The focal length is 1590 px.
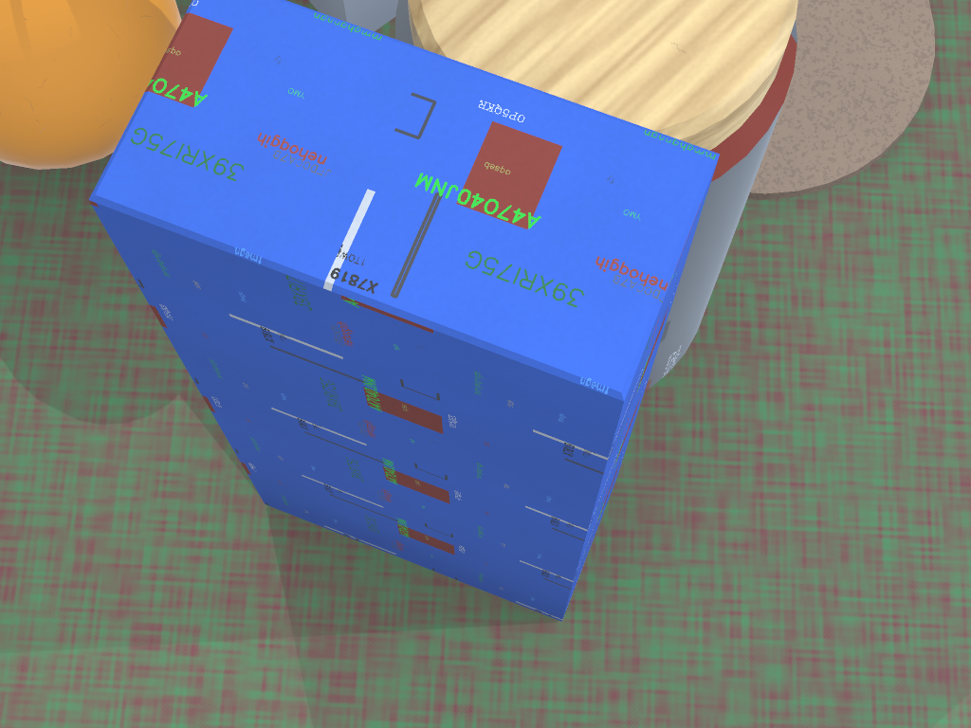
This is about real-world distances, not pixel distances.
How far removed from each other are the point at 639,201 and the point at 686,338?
0.553 ft

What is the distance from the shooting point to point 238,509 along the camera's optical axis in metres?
0.397

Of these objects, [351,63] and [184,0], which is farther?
[184,0]

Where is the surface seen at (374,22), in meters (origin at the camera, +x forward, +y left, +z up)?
(0.435, 0.031, 0.094)

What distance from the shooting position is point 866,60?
43.2 centimetres

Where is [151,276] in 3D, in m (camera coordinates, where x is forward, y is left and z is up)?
(0.245, 0.052, 0.014)

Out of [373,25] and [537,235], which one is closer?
[537,235]

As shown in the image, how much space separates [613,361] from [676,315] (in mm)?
142

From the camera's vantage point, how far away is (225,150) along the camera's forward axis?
22.3 centimetres

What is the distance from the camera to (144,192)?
8.69 inches

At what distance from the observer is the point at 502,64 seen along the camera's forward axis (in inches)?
10.51

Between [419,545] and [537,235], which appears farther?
[419,545]

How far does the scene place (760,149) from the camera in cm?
29.2

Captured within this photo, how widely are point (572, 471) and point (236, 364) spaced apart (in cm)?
6.3

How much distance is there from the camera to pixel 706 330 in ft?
1.352

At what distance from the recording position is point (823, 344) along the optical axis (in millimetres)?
411

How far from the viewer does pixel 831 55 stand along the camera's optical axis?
433mm

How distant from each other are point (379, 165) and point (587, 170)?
0.029 metres

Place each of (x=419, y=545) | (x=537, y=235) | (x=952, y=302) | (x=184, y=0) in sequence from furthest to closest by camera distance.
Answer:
1. (x=184, y=0)
2. (x=952, y=302)
3. (x=419, y=545)
4. (x=537, y=235)

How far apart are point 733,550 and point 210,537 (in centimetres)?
13.0

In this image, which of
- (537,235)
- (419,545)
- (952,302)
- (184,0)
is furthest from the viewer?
(184,0)

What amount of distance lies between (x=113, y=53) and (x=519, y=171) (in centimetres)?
19.0

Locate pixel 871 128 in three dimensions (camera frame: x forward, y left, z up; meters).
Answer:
(0.426, -0.104, 0.063)
